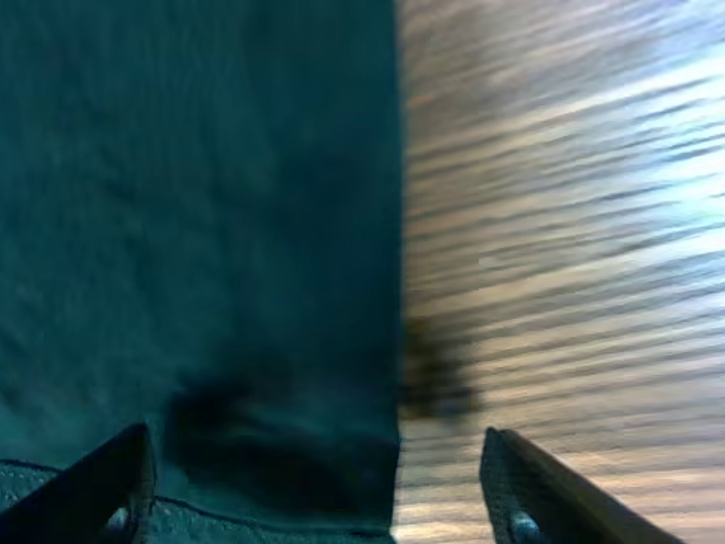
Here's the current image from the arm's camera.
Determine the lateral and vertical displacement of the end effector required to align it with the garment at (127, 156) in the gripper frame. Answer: left: 0.035 metres; up: 0.054 metres
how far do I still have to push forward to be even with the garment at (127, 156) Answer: ~0.012 metres
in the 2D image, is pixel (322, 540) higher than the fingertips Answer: no
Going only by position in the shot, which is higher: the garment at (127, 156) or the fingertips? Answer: the garment at (127, 156)
